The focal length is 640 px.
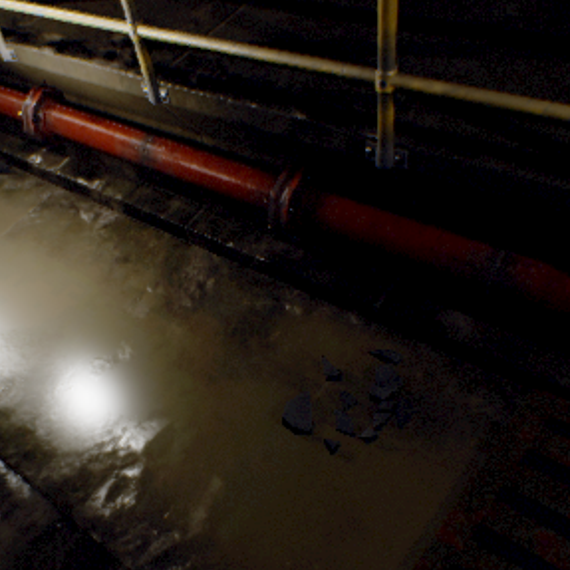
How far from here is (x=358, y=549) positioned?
247cm

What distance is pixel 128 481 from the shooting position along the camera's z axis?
2.76 meters

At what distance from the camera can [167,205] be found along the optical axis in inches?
153

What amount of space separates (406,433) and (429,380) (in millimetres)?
305

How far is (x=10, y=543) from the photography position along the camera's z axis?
8.02ft

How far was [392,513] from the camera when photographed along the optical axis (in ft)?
8.40

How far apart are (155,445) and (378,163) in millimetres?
1559

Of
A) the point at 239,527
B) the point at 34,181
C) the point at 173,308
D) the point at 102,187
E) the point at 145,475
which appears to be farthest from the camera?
the point at 34,181

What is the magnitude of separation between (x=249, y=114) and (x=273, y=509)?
1.72m

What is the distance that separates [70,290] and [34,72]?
135cm

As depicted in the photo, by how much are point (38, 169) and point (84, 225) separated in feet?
2.31

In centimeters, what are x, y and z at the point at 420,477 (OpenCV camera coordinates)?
(54, 81, 266)

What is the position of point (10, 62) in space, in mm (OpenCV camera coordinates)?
(-1698, -1344, 3887)

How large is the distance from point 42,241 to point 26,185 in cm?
69

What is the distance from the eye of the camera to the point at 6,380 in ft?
10.7

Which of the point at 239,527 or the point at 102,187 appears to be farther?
the point at 102,187

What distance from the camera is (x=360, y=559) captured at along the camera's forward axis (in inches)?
96.0

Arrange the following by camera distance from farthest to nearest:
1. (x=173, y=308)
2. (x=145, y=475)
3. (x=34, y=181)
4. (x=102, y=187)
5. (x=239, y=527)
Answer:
(x=34, y=181)
(x=102, y=187)
(x=173, y=308)
(x=145, y=475)
(x=239, y=527)

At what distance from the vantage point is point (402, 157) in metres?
2.57

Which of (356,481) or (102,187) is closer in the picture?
(356,481)

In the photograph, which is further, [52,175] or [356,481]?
[52,175]

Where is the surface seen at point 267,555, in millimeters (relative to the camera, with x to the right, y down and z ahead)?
(-78, 1100, 2473)

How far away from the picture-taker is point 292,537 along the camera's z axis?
2.52 metres
